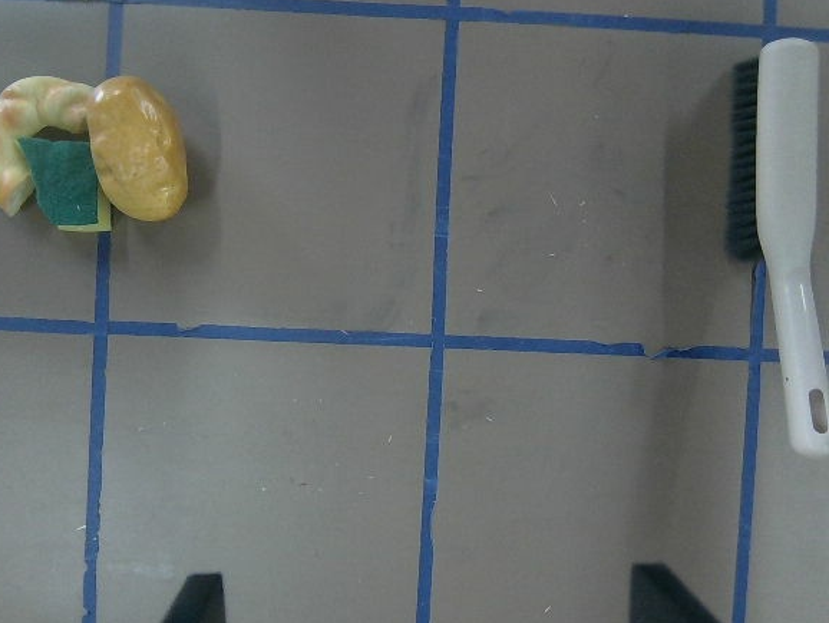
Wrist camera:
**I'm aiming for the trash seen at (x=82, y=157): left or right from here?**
Left.

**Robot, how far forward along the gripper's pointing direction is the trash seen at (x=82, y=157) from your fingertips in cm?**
30.6 centimetres.

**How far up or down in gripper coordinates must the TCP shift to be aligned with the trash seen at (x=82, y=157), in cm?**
Up: 15.3 centimetres.

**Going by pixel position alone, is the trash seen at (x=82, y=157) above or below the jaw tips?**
Above.

